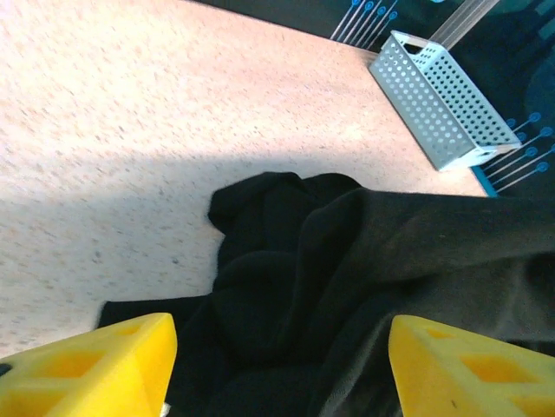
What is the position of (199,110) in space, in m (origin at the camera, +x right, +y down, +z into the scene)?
(-0.096, -0.121, 0.419)

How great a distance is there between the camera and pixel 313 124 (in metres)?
0.518

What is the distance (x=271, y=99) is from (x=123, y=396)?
47.7cm

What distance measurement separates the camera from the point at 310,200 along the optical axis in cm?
35.8

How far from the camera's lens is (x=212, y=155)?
0.392m

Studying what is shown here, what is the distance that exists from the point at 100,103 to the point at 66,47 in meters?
0.084

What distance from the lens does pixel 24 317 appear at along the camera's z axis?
237mm

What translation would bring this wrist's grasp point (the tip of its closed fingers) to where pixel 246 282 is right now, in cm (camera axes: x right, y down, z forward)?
(-2.4, 2.2, 16.2)

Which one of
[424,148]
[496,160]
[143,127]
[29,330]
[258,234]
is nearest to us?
[29,330]

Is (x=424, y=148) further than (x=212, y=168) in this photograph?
Yes

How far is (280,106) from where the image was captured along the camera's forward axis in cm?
50.2

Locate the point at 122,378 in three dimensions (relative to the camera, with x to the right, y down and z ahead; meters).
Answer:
(-0.030, 0.033, 0.065)

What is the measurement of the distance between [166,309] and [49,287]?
8.8 centimetres

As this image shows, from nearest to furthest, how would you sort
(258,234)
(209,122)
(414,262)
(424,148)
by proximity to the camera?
(414,262) < (258,234) < (209,122) < (424,148)

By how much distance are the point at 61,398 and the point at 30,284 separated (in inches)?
9.57

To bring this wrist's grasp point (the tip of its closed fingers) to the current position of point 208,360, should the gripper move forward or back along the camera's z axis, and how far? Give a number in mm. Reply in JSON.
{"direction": "forward", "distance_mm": 145}

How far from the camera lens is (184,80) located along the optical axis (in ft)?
1.418

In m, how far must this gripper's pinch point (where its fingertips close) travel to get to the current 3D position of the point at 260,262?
0.157

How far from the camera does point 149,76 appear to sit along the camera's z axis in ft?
1.339

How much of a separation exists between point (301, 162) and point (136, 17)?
0.964 feet

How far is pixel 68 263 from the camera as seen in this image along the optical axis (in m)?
0.267

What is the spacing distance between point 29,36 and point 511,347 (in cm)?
47.3

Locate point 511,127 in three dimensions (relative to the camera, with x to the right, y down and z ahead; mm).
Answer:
(488, -168, 697)

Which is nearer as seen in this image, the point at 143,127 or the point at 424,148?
the point at 143,127

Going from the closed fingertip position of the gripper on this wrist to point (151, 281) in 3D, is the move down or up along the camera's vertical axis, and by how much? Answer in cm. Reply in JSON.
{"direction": "down", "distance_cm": 2.9}

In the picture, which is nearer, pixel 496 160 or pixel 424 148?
pixel 424 148

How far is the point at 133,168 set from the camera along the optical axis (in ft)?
1.103
